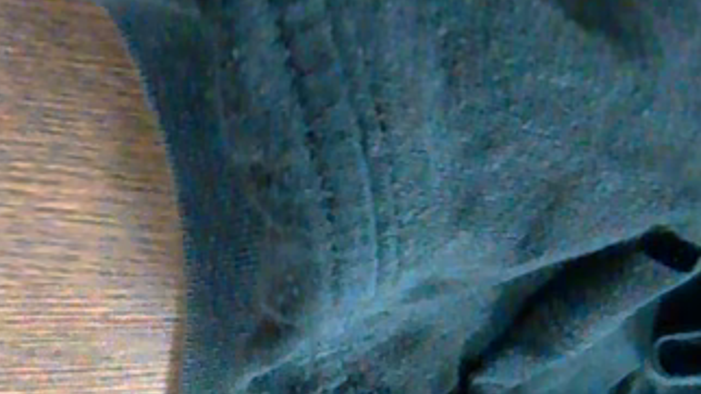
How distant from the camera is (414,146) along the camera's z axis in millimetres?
110

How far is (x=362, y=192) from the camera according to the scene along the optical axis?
0.11m

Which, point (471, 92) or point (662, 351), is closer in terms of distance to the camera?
point (471, 92)

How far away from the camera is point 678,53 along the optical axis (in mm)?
126

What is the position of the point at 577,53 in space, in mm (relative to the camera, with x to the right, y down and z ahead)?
(34, -22, 117)

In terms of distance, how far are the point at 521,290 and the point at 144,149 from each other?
3.08 inches

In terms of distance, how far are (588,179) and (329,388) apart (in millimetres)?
59

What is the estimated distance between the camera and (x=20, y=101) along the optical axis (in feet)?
0.36

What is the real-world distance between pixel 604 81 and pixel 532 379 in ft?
0.22

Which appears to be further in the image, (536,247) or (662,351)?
(662,351)

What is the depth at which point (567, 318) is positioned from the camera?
0.14m

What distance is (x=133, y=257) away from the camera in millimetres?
126

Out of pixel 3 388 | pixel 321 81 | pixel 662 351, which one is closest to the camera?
pixel 321 81

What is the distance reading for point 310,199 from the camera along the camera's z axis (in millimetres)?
107

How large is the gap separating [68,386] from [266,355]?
4.3cm

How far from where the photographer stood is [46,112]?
0.11m

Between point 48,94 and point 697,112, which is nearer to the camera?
point 48,94

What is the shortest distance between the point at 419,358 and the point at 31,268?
0.249ft

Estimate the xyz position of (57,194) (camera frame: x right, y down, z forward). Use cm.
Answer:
(-5.0, -0.1, 11.6)

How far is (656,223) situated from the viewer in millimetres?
137

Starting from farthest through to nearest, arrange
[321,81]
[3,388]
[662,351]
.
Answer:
1. [662,351]
2. [3,388]
3. [321,81]

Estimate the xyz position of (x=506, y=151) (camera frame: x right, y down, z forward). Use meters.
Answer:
(0.024, -0.007, 0.117)

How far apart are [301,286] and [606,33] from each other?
0.203 ft
